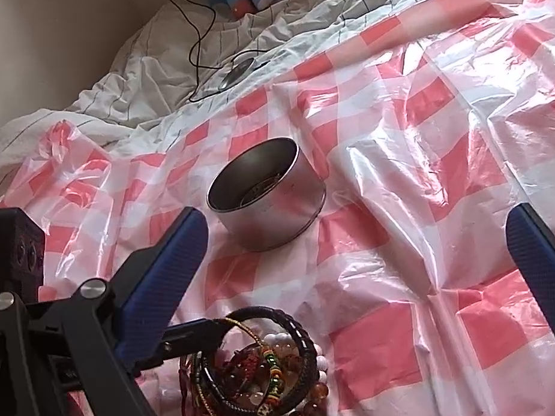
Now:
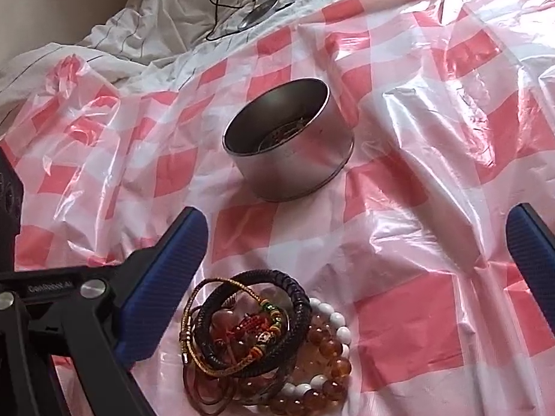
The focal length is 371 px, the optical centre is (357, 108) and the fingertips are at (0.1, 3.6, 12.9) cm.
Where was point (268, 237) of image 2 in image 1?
[252, 283]
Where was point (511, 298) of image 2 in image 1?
[463, 320]
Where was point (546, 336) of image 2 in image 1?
[495, 351]
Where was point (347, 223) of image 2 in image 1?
[320, 266]
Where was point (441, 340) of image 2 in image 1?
[401, 360]
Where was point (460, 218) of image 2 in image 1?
[414, 254]
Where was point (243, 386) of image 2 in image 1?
[236, 413]
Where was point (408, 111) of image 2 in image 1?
[369, 162]
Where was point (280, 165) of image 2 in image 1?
[259, 219]
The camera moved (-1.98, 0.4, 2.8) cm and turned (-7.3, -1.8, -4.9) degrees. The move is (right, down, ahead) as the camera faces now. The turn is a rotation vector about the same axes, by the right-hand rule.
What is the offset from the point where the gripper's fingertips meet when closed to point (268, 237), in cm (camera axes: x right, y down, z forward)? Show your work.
Same point in image 1: (252, 283)
Lens distortion: too large to triangulate
Depth ~ 24.3 cm
Right of the camera ~ -6.2 cm
Down from the camera ~ 9.0 cm
From the fingertips = (right, down, depth) - fingertips = (-6.2, 9.0, 24.3) - (0.1, 3.6, 12.9) = (-6.3, 5.4, 11.4) cm
Between the fingers? no
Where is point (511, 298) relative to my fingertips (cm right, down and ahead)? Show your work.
Same point in image 1: (463, 320)
Lens distortion: too large to triangulate
Depth ~ 13.6 cm
Right of the camera ~ 6.7 cm
Down from the camera ~ 8.3 cm
From the fingertips = (right, down, depth) - fingertips = (6.7, 8.3, 13.6) - (0.1, 3.6, 12.9) = (6.6, 4.7, 0.7) cm
Between the fingers? no
